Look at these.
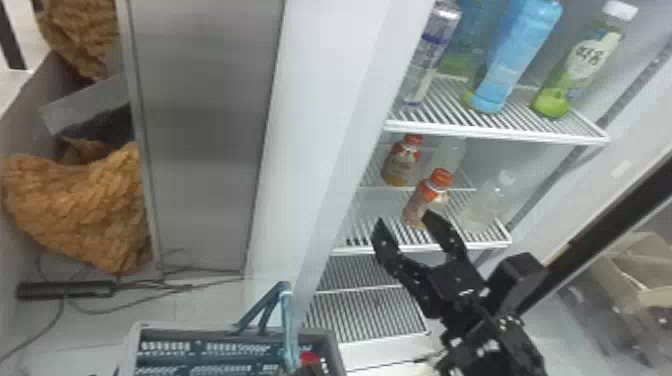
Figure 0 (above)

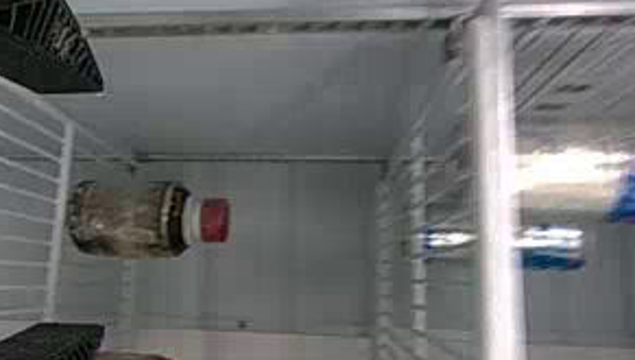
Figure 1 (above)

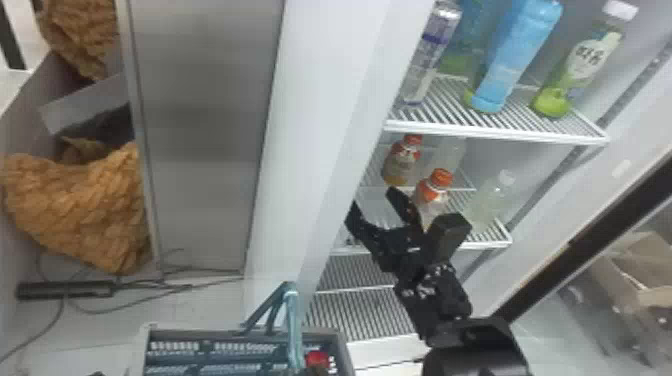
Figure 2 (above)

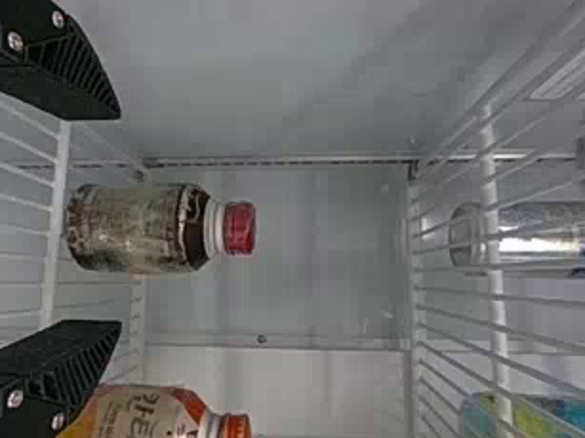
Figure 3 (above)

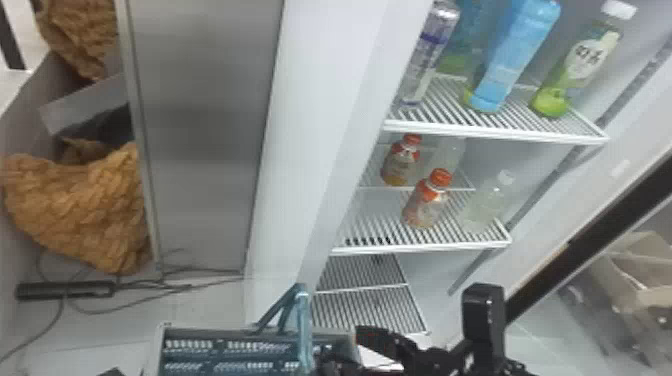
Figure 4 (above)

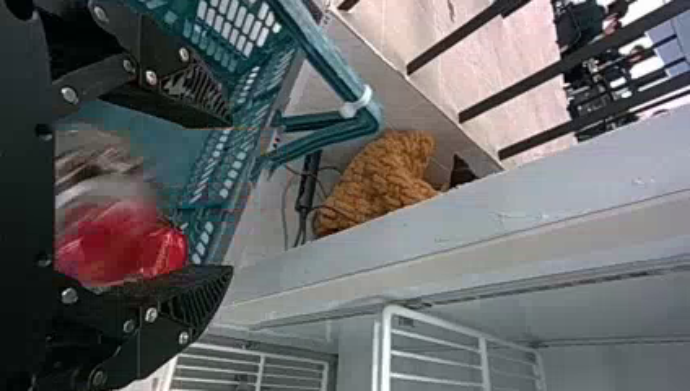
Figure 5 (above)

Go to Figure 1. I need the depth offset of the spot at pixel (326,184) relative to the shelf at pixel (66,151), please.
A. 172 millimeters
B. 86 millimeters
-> A.
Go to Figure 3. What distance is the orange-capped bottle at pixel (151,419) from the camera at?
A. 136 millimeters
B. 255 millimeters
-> B.
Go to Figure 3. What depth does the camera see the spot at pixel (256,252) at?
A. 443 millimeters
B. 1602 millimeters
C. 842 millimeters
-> A.
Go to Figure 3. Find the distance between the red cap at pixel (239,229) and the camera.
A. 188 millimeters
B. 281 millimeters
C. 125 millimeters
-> B.
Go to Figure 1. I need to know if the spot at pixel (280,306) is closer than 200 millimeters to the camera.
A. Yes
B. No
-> B.
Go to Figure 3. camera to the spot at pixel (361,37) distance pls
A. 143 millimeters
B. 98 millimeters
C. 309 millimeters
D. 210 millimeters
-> D.
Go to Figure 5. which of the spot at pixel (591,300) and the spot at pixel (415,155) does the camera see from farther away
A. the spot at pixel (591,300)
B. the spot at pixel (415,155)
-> B.
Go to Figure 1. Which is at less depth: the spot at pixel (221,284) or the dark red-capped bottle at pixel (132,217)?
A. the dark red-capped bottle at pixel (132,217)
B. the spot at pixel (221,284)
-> A.
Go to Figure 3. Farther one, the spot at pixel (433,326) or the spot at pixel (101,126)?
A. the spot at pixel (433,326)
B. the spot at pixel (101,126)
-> A.
